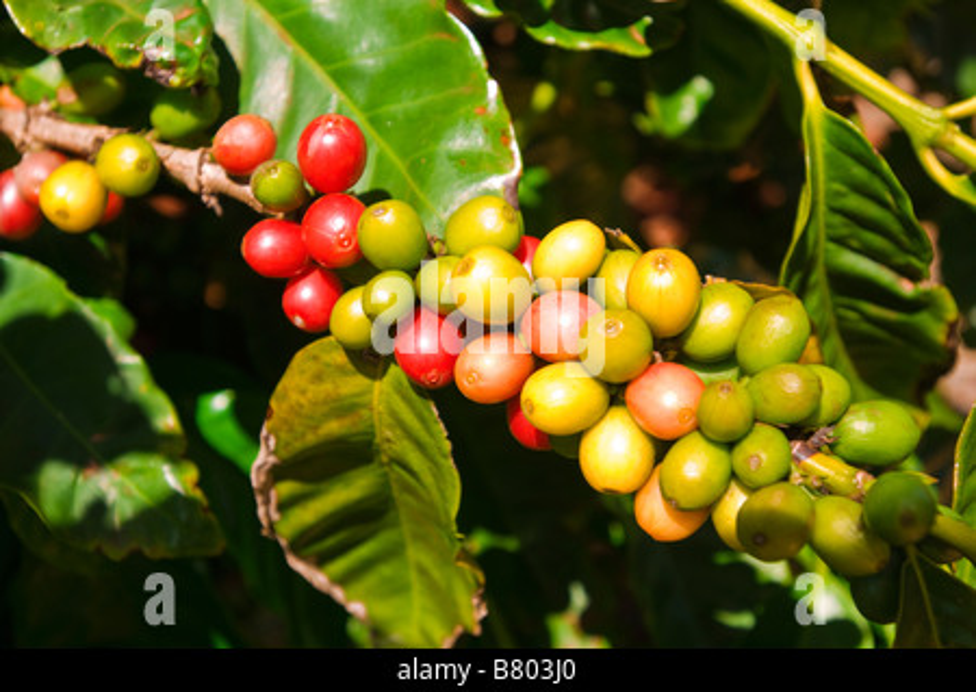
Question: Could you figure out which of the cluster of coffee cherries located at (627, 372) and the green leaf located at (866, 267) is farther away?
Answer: The green leaf.

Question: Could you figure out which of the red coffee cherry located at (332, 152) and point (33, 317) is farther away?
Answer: Point (33, 317).

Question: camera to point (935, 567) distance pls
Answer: I'd say 217 mm.

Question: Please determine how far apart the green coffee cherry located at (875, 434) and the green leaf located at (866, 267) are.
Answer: approx 78 mm

